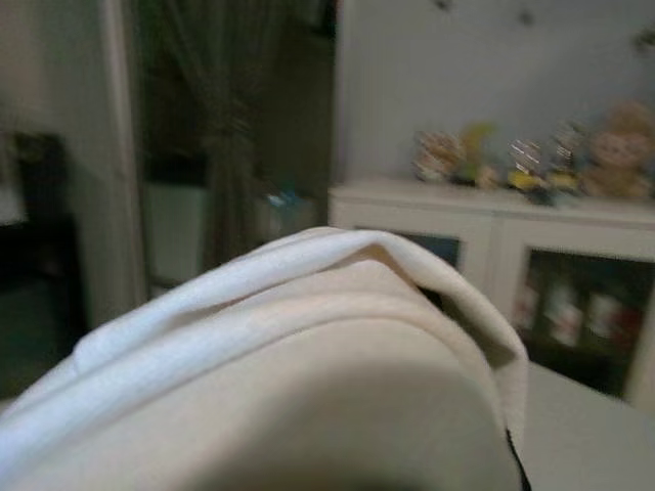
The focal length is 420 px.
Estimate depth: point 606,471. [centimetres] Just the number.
42.7
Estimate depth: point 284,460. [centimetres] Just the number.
6.9
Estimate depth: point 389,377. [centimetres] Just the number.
8.0
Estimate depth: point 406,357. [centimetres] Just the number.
8.2
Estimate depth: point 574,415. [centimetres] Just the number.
51.4
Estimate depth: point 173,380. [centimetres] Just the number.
7.8
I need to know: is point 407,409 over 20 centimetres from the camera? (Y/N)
N.
